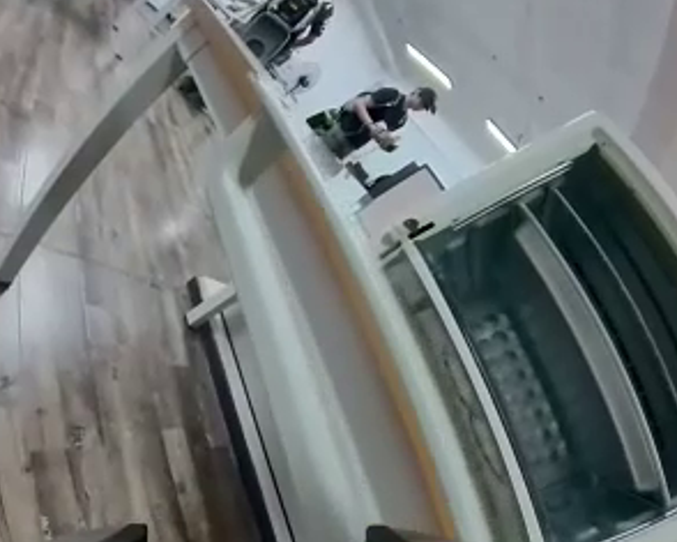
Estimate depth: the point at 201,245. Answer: Roughly 166.4 cm.
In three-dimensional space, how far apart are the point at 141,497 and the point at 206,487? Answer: roughly 24.4 cm
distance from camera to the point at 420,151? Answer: 575.5 cm.
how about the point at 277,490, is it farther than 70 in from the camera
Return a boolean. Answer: false
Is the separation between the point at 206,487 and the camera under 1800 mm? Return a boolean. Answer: true
